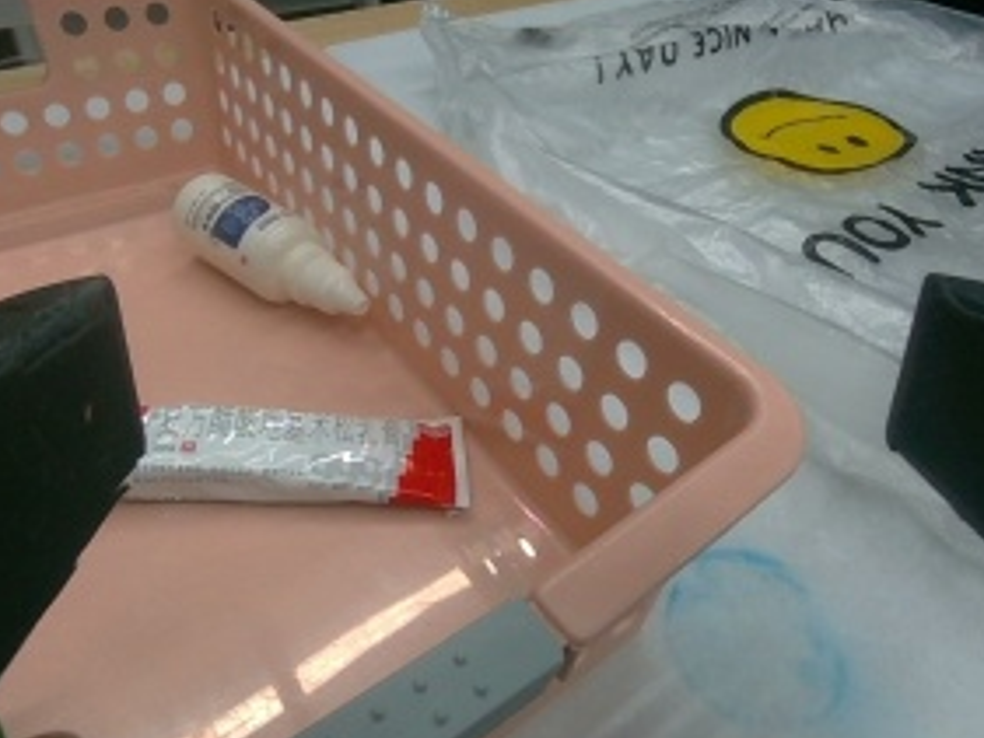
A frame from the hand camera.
1. Output the position of the small white bottle relative to the camera: x, y, z in centimeters, axes x right, y down, z forward.
(-7.2, -3.6, 25.3)
